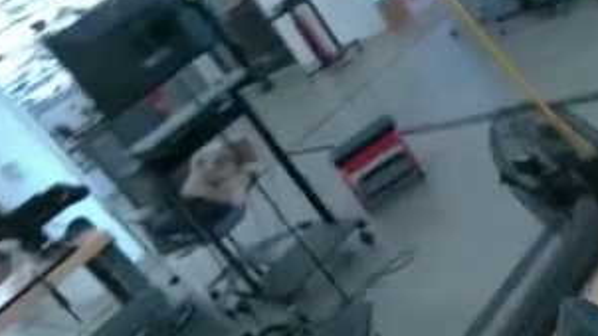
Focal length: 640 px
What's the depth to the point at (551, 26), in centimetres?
The camera is 417.4 centimetres from the point at (551, 26).
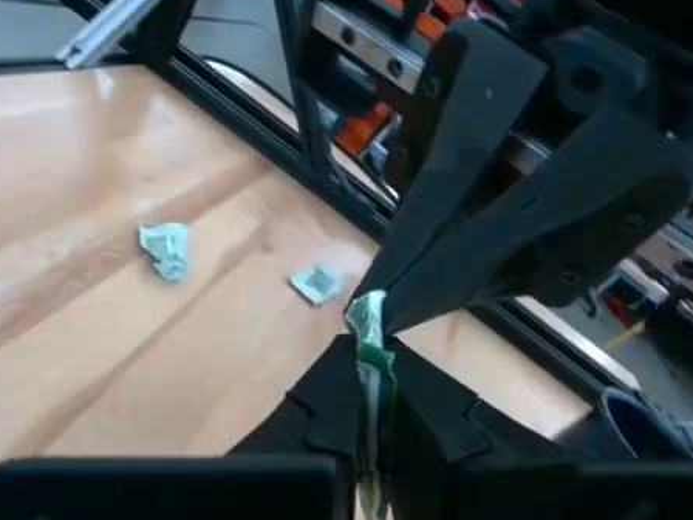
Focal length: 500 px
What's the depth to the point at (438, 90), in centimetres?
The camera is 14.1 centimetres from the point at (438, 90).
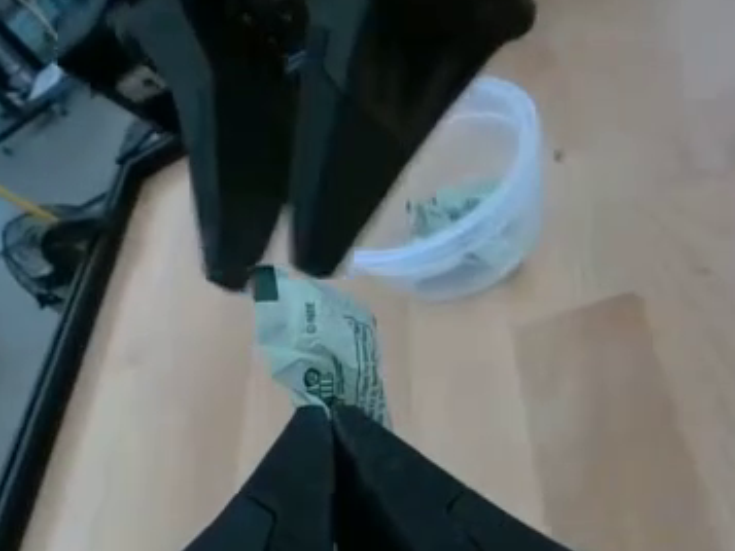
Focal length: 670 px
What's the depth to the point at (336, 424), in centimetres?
The camera is 9.7 centimetres from the point at (336, 424).
